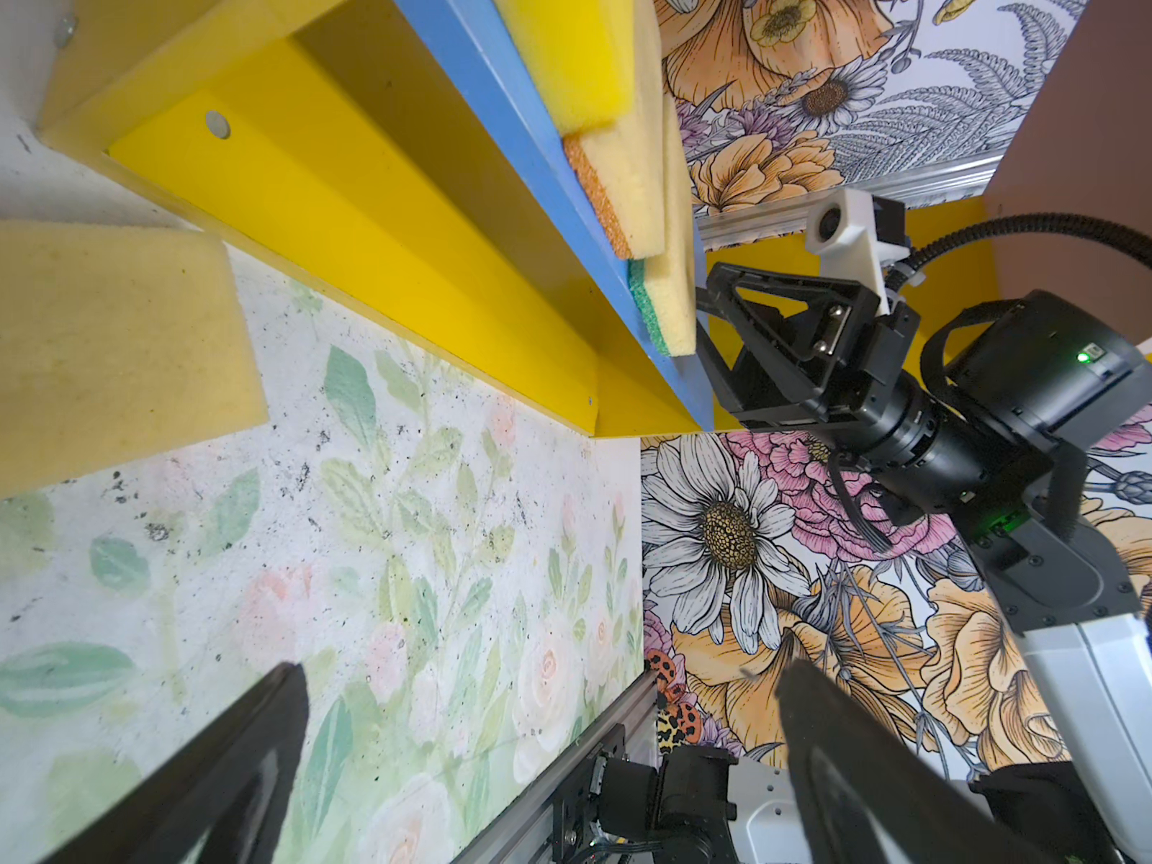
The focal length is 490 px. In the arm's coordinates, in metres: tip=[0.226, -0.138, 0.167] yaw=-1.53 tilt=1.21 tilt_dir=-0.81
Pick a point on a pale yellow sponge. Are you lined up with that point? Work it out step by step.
Pale yellow sponge: pixel (574, 40)
Where the gripper would land, going straight down: (111, 624)
Error right in the picture ~ 0.013 m
Error up in the picture ~ 0.154 m
Picture right, in the arm's axes = (cos(yaw), sin(yaw)) = (cos(-1.53), sin(-1.53)) = (0.041, -0.999)
Picture up, in the arm's axes = (-sin(yaw), cos(yaw)) = (0.999, 0.041)
Move = error right * picture right + error up * picture up = 0.013 * (0.041, -0.999) + 0.154 * (0.999, 0.041) = (0.154, -0.007) m
New position = tip + move = (0.226, -0.138) + (0.154, -0.007) = (0.380, -0.145) m
Distance to move = sqrt(0.154**2 + (-0.007)**2) = 0.154 m
Lined up (within 0.02 m)? 0.154 >= 0.02, so no
